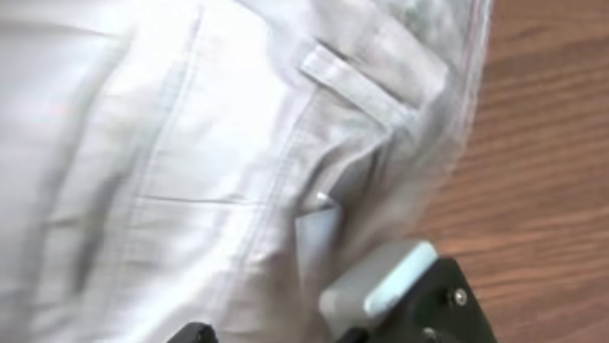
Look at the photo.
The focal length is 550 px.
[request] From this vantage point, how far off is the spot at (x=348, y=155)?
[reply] It's 27.2 centimetres away.
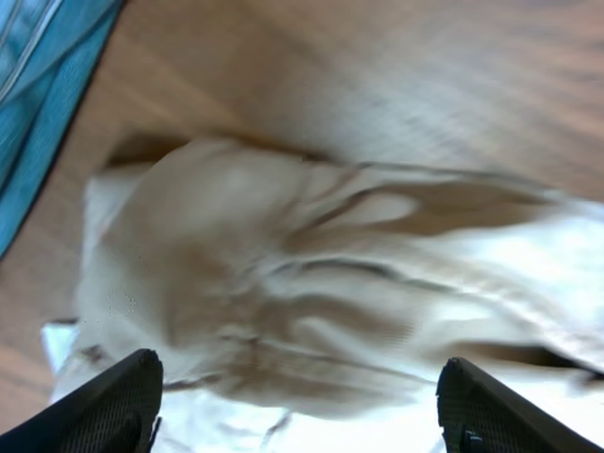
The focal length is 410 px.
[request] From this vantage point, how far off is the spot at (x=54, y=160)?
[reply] It's 17.4 centimetres away.
